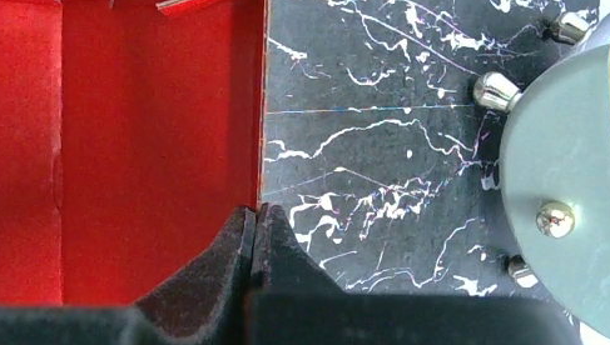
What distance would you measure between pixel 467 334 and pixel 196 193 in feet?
0.409

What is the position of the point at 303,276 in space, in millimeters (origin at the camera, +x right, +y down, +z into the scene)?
(0, 17, 91)

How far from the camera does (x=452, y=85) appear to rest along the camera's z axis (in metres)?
0.359

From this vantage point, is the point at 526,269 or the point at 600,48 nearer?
the point at 600,48

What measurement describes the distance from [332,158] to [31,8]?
6.43 inches

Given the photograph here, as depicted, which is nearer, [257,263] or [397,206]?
[257,263]

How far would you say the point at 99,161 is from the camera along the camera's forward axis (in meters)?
0.173

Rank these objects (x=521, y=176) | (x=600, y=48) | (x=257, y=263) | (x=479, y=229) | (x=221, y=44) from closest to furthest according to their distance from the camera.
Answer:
(x=257, y=263)
(x=221, y=44)
(x=600, y=48)
(x=521, y=176)
(x=479, y=229)

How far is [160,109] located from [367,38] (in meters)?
0.171

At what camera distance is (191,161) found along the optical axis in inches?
5.94

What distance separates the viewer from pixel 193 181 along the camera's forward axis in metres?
0.151

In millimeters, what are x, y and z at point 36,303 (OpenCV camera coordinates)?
(-95, 46, 189)

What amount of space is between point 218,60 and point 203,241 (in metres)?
0.050

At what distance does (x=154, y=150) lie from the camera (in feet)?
0.519

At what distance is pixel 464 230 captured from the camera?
389mm

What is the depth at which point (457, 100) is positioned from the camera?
36.4cm

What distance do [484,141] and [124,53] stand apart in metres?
0.295

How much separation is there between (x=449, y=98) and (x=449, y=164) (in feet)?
0.145

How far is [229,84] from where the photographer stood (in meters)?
0.142

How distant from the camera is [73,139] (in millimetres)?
181

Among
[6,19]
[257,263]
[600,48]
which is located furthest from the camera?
[600,48]

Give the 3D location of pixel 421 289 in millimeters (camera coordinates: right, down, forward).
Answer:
(76, 76, 361)
